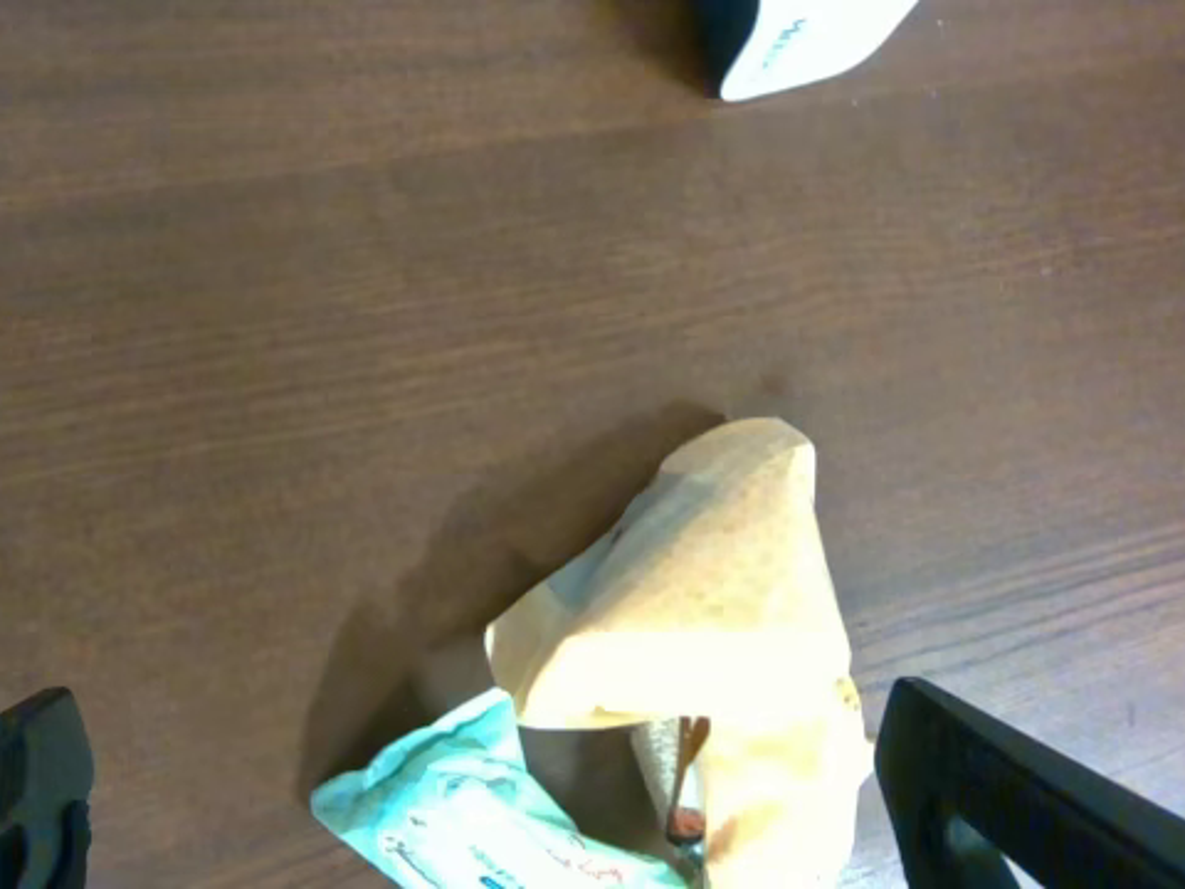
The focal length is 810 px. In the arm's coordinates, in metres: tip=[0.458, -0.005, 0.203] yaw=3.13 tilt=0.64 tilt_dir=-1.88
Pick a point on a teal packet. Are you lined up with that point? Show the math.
Teal packet: pixel (445, 813)
Going straight down, the gripper lands at: (360, 619)
Error right in the image ≈ 0.028 m
Error up in the image ≈ -0.060 m
Image right, in the arm's axes = (cos(yaw), sin(yaw)) = (cos(3.13), sin(3.13)) = (-1.000, 0.012)
Image up, in the arm's axes = (-sin(yaw), cos(yaw)) = (-0.012, -1.000)
Move = error right * image right + error up * image up = 0.028 * (-1.000, 0.012) + (-0.060) * (-0.012, -1.000) = (-0.027, 0.060) m
Target = tip + move = (0.458, -0.005) + (-0.027, 0.060) = (0.431, 0.055) m
Length of the move = sqrt((-0.027)^2 + 0.060^2) = 0.066 m
Lined up (within 0.02 m)? 0.066 >= 0.02, so no
